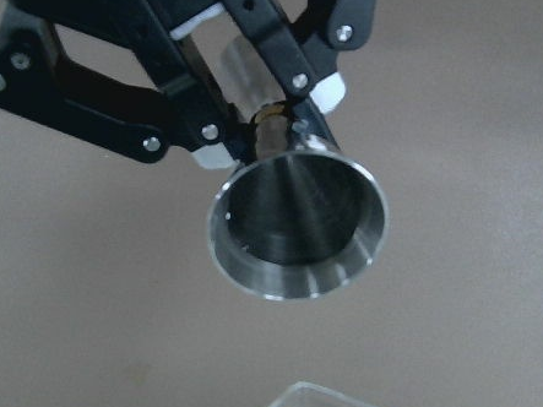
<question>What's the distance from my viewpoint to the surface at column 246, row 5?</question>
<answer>16.1 cm</answer>
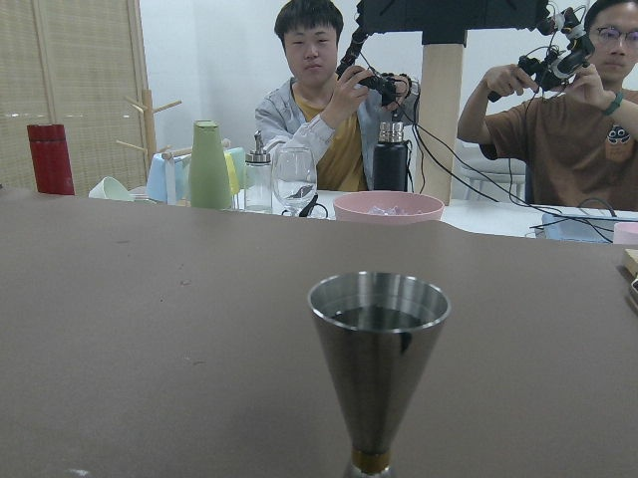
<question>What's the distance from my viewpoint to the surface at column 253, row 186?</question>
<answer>95.6 cm</answer>
